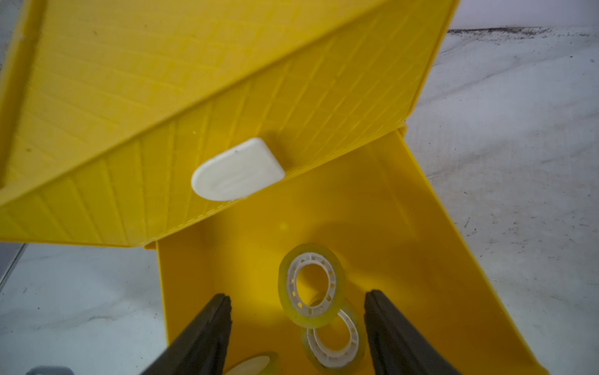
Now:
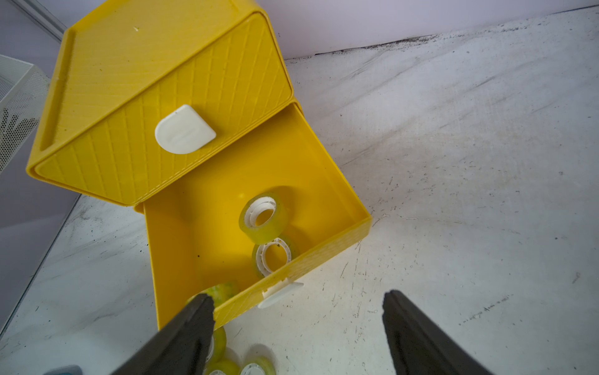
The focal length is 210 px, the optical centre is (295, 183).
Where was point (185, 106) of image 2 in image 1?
[254, 141]
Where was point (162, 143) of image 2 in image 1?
[201, 190]
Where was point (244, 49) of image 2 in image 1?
[389, 44]
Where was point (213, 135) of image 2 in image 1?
[281, 176]
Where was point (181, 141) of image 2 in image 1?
[231, 186]
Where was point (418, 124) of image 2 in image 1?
[510, 152]
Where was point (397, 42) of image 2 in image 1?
[490, 30]
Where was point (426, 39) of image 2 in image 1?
[532, 33]
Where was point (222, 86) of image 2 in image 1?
[320, 105]
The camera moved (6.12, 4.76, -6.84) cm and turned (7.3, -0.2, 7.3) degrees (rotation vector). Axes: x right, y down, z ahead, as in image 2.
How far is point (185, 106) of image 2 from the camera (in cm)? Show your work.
Same point in image 1: (254, 141)
Lens distortion: small
Corrected for the turn = (254, 141) rotated by (-7.3, 0.2, -7.3) degrees = (252, 174)
Disparity in y = 174 − 106 = 68 px
Pixels from centre = 174 − 183 = -9 px
Depth = (focal length × move down − pixels from centre × move ahead) ÷ disparity = (210 × 4.76 − (-9) × (-6.84)) ÷ 68 = (999.6 − 61.56) ÷ 68 = 938.04 ÷ 68 = 13.8 cm
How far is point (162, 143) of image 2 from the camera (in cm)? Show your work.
Same point in image 1: (201, 190)
Lens distortion: small
Corrected for the turn = (201, 190) rotated by (-7.3, 0.2, -7.3) degrees = (204, 229)
Disparity in y = 229 − 143 = 86 px
Pixels from centre = 229 − 183 = 46 px
Depth = (focal length × move down − pixels from centre × move ahead) ÷ disparity = (210 × 4.76 − 46 × (-6.84)) ÷ 86 = (999.6 − (-314.64)) ÷ 86 = 1314.24 ÷ 86 = 15.3 cm
